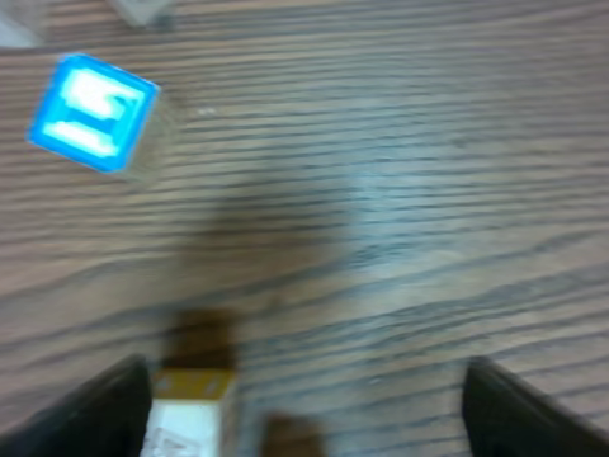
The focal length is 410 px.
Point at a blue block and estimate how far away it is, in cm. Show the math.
Location: (95, 109)
Opposite edges: (46, 93), (141, 133)
Size in pixels = sqrt((141 - 46)**2 + (133 - 93)**2) = 103 px
True size ~ 3.1 cm
Depth = focal length * true size / size in pixels = 410 * 3.1 / 103 = 12.3 cm
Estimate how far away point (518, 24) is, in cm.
15.5
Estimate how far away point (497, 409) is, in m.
0.078
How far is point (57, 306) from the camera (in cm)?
15.4
